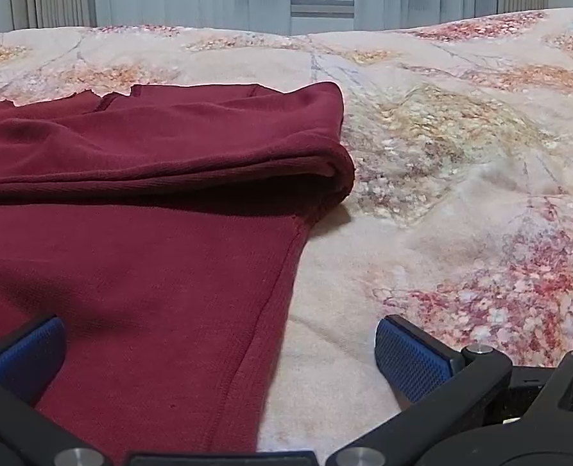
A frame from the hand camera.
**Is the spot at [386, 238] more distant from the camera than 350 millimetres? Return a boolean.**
false

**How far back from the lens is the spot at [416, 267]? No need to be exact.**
196 millimetres

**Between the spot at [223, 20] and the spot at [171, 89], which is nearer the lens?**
the spot at [171, 89]

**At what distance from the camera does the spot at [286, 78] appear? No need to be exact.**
451 millimetres

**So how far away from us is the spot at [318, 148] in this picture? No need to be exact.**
217 millimetres

